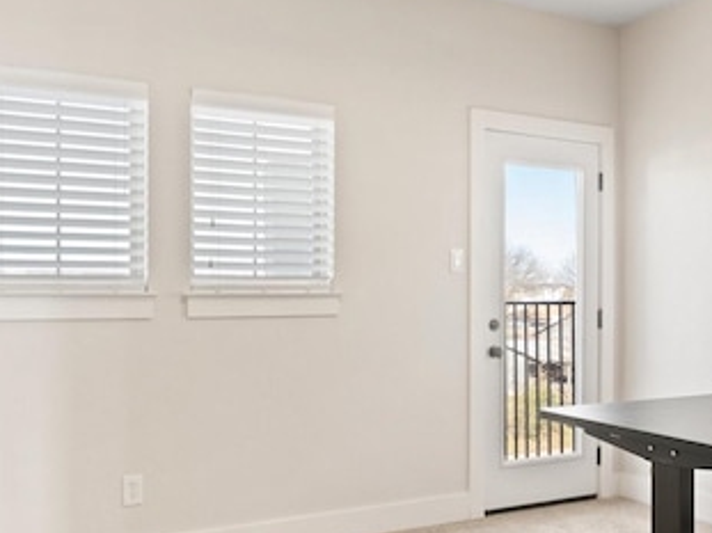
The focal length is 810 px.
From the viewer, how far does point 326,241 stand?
13.0ft

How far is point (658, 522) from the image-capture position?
1.98 metres

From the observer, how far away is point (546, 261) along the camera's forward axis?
4637mm

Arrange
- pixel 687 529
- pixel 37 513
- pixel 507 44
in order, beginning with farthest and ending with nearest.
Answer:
pixel 507 44, pixel 37 513, pixel 687 529

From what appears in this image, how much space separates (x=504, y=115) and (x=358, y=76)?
3.00 ft

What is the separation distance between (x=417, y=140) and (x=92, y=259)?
1.76m

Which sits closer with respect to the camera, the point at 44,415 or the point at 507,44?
the point at 44,415

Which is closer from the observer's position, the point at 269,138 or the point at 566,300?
the point at 269,138

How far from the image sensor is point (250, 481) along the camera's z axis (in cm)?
368

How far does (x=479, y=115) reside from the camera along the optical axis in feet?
14.4

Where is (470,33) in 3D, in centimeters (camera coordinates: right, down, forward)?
(61, -124, 442)

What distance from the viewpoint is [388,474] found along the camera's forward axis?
159 inches

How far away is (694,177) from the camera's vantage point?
446 centimetres

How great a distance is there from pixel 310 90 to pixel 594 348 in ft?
7.40

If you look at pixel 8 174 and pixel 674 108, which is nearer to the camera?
pixel 8 174

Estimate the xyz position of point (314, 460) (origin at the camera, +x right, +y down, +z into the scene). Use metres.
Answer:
(-0.20, 0.94, 3.85)

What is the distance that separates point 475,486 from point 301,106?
2.17 meters

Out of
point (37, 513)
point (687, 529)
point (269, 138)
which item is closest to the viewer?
point (687, 529)

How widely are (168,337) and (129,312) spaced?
0.67 ft

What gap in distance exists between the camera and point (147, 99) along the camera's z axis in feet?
11.6

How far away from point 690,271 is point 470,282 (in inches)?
48.0

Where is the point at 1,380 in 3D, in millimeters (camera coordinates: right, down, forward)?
(-1407, 457, 3183)

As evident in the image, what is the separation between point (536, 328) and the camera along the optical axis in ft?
15.0
